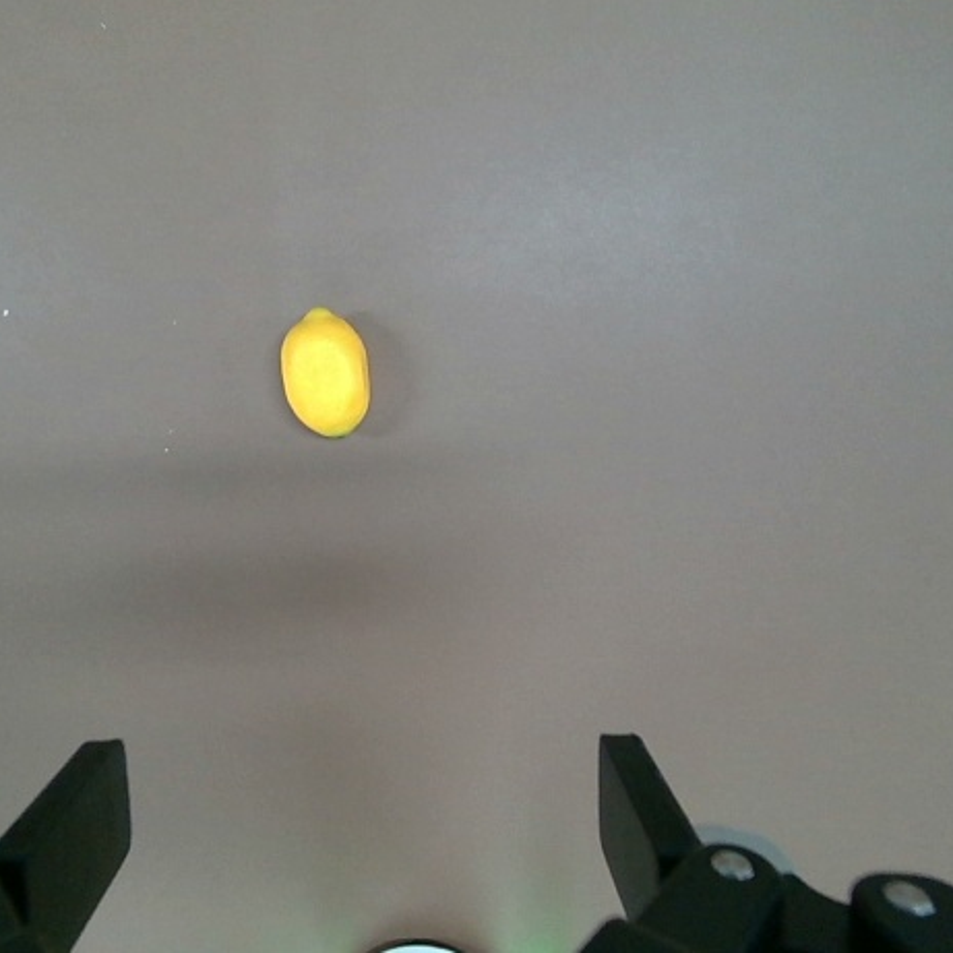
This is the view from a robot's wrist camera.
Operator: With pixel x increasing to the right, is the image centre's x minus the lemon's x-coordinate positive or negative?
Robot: positive
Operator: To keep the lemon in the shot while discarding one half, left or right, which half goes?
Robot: right
